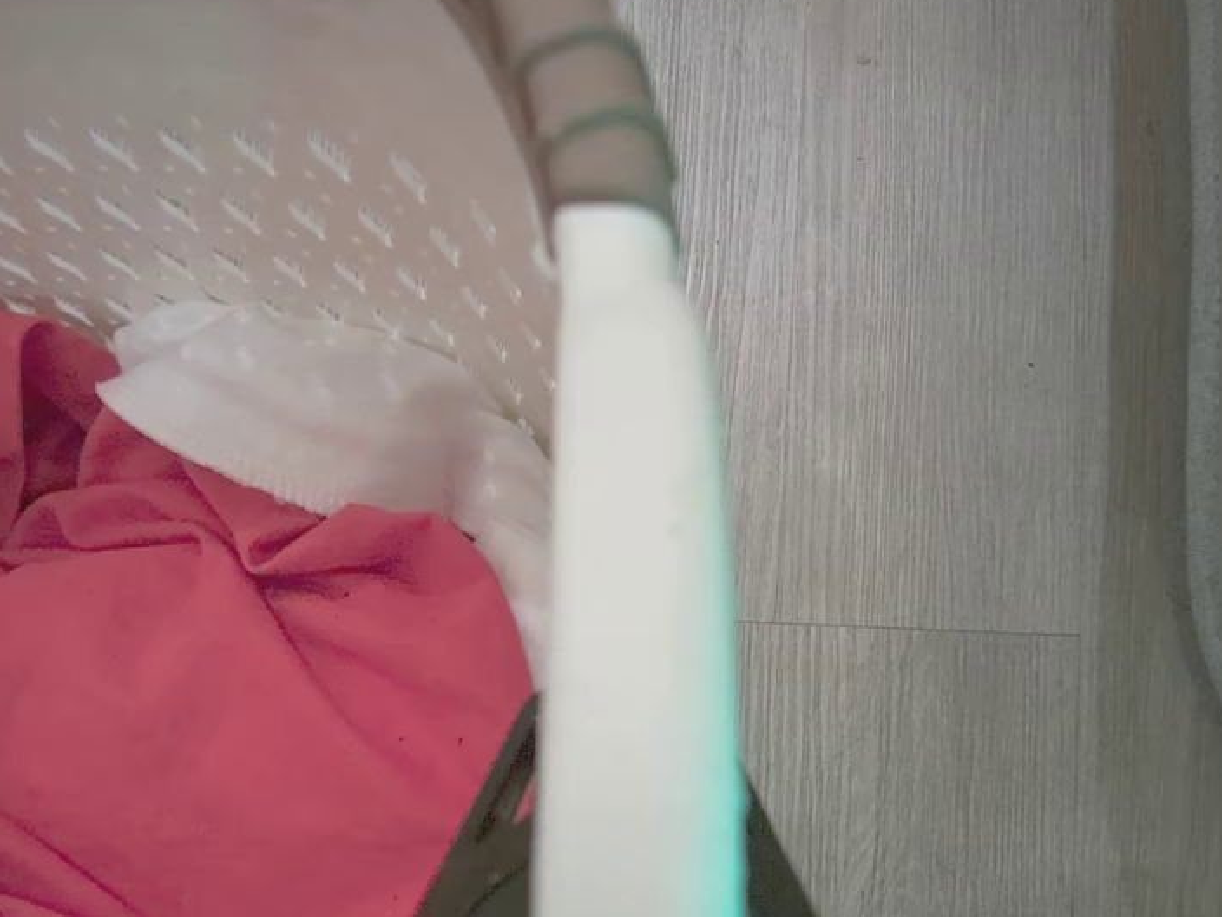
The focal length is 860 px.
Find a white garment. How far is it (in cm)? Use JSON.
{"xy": [309, 409], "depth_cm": 17.4}
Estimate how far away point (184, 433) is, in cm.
16.9
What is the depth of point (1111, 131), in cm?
38.6
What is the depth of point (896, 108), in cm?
41.0
